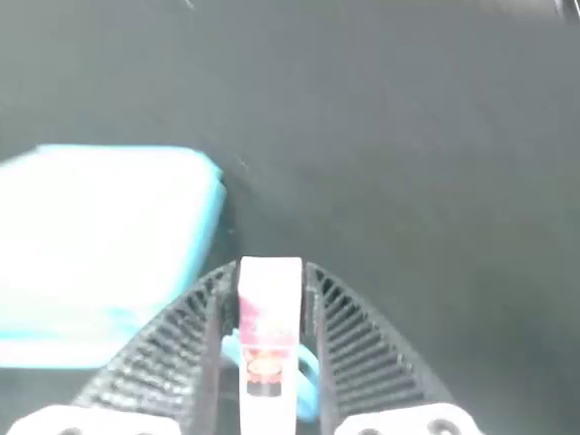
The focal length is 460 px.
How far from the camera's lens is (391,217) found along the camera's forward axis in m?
0.323

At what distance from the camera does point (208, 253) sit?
32.5cm

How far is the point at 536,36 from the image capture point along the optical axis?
0.381m

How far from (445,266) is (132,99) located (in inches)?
11.40

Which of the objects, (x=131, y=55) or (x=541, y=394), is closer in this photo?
(x=541, y=394)

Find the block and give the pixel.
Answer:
[267, 364]

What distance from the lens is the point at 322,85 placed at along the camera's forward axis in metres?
0.382

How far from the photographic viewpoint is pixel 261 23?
423 mm

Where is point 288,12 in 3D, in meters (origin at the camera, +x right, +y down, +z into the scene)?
(-0.001, -0.191, 0.426)

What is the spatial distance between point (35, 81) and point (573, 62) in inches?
18.13

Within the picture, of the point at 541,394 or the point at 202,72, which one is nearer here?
the point at 541,394

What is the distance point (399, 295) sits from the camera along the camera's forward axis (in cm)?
30.0

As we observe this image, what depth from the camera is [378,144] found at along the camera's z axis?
351mm

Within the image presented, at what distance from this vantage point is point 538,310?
287 mm

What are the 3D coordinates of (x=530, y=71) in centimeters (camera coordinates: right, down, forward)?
(19.3, -11.7, 36.6)

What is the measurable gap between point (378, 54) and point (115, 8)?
26.3 cm

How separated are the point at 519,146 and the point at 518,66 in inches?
3.06

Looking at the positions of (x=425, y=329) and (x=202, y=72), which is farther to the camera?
(x=202, y=72)
